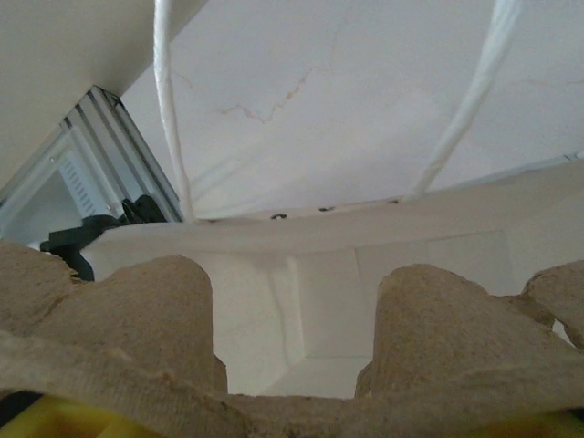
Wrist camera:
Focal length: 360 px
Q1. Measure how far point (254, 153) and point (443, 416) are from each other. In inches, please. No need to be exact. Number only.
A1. 16

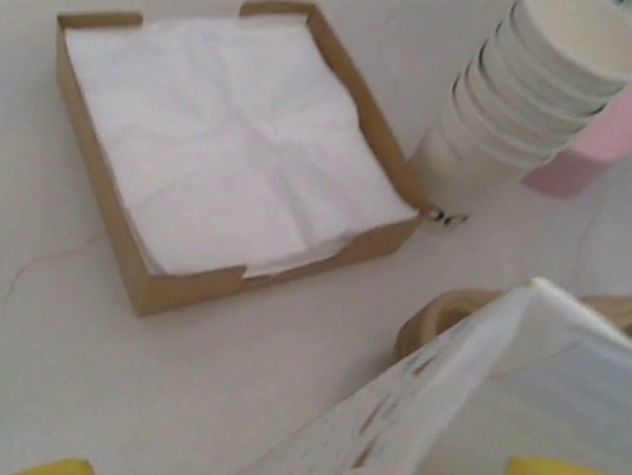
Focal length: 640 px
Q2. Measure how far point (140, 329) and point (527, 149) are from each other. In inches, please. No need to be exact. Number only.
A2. 11

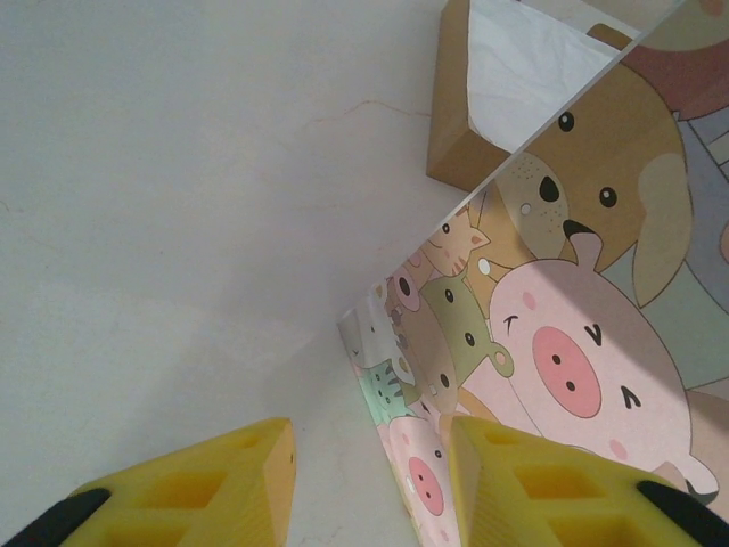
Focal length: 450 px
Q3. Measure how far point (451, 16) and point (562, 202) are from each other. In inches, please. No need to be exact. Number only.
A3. 14

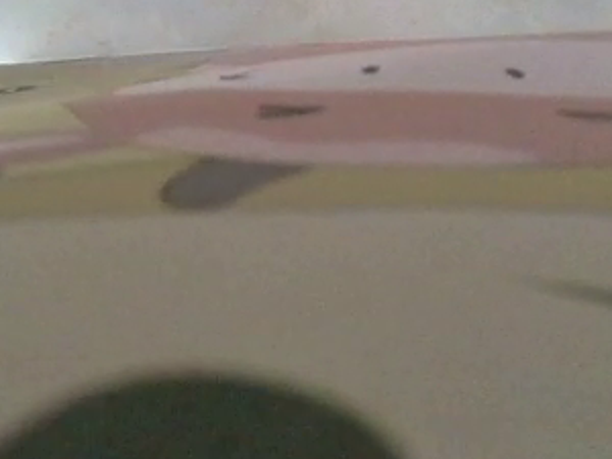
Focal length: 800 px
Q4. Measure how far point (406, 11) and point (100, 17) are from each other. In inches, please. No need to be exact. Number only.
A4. 4

